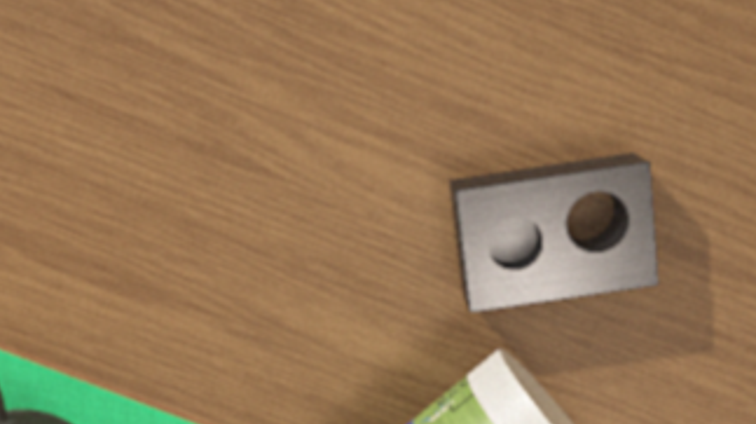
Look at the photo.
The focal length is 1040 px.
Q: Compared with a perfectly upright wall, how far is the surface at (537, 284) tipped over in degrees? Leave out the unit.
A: 90
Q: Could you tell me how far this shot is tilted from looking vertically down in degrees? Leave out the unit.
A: 13
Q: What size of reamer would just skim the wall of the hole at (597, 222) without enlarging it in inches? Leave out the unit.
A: 0.9
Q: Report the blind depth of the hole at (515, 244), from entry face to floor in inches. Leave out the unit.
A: 0.5
